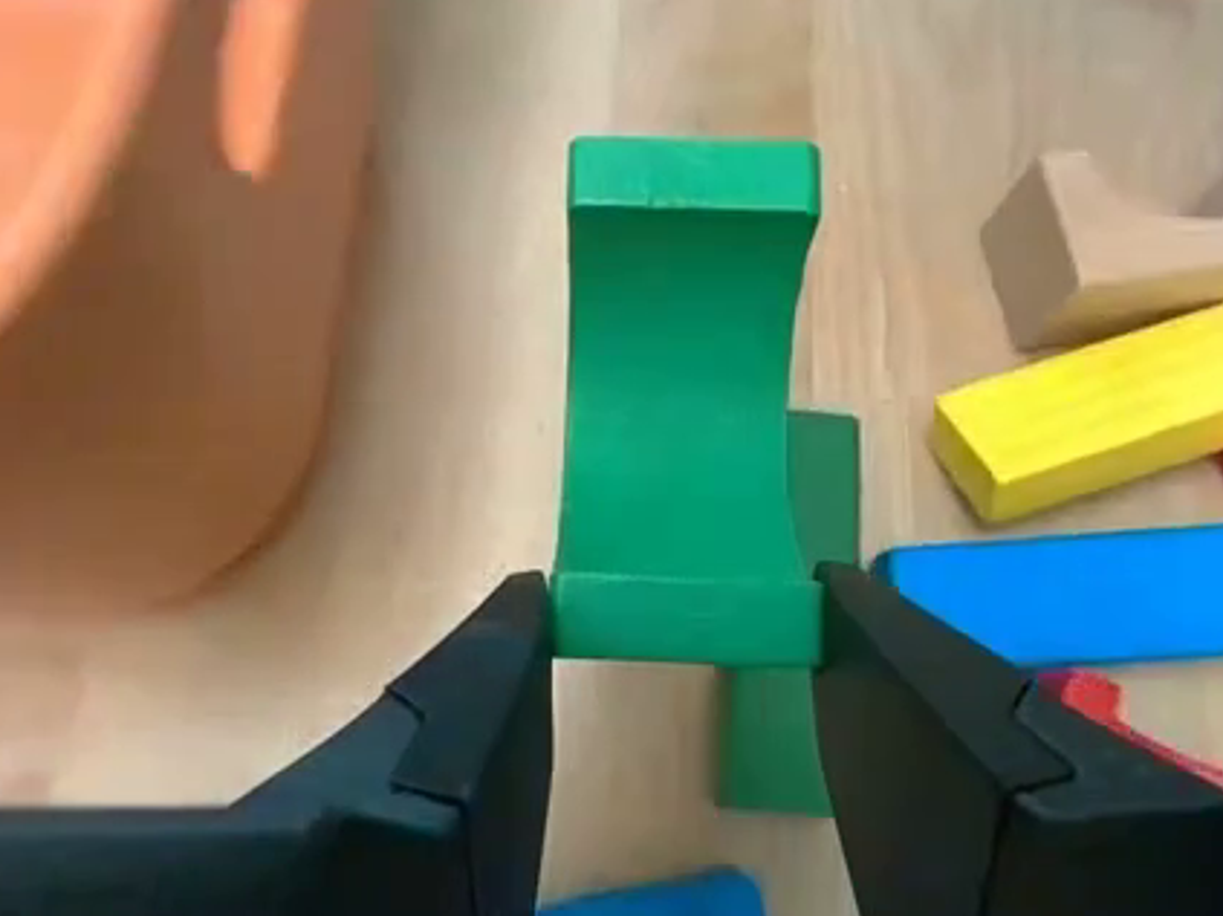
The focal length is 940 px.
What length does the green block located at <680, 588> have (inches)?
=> 2.3 inches.
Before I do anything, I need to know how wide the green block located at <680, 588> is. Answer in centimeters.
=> 2.7 centimeters.
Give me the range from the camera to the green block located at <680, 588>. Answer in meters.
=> 0.098 meters.
